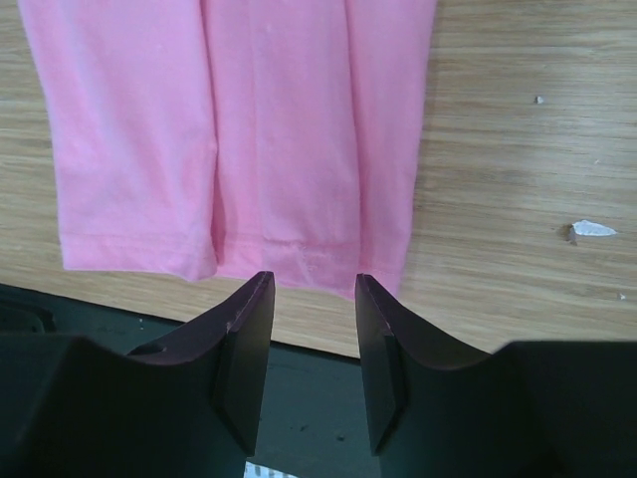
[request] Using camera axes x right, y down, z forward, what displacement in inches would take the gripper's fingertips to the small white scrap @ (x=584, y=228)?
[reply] (4.7, -0.9, 0.8)
